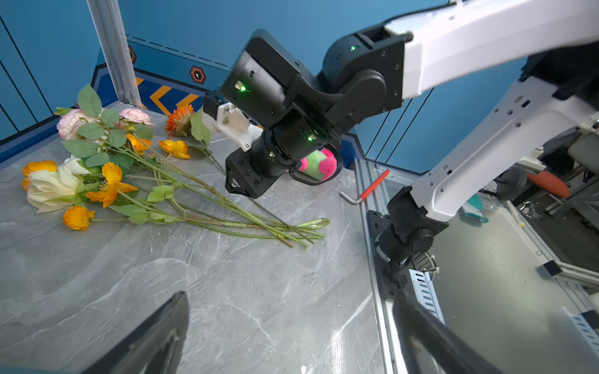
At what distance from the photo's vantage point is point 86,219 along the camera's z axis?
334mm

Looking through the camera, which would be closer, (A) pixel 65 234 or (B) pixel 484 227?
(A) pixel 65 234

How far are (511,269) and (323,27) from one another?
717mm

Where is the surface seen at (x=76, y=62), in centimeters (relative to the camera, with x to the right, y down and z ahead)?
(-51.1, -27.0, 49.9)

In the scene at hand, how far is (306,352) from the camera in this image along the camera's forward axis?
300 millimetres

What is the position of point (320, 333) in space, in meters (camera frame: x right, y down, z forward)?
(0.044, 0.215, 0.321)

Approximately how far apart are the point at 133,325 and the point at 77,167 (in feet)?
0.917

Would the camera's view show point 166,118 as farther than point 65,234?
Yes

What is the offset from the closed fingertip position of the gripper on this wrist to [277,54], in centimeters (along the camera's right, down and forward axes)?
(-1.2, -15.7, 9.0)

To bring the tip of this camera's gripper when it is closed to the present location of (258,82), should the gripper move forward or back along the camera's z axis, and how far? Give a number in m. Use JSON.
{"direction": "forward", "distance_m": 0.099}

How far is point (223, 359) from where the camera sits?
27.3 centimetres

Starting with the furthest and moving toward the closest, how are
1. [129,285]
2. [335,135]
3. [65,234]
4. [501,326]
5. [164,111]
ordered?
[164,111]
[501,326]
[65,234]
[129,285]
[335,135]

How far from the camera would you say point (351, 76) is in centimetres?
18.7

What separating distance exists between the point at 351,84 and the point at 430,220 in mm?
276

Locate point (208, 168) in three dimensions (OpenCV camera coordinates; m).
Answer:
(-0.197, -0.032, 0.499)

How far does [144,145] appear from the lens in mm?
439

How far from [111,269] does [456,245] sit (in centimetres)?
71.5

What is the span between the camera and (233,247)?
380 millimetres

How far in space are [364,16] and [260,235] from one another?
0.501m

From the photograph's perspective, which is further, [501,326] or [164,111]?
[164,111]

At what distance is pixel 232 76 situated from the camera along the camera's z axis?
0.617 ft

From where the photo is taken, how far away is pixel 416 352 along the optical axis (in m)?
0.084

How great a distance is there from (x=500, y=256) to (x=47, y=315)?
2.915 feet

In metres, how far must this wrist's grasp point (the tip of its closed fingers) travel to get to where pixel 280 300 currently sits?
0.277

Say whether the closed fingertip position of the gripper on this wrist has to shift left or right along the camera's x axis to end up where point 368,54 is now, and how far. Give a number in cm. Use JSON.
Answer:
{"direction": "right", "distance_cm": 6.6}

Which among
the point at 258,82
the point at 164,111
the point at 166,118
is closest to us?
the point at 258,82

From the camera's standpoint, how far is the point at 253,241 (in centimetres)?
39.7
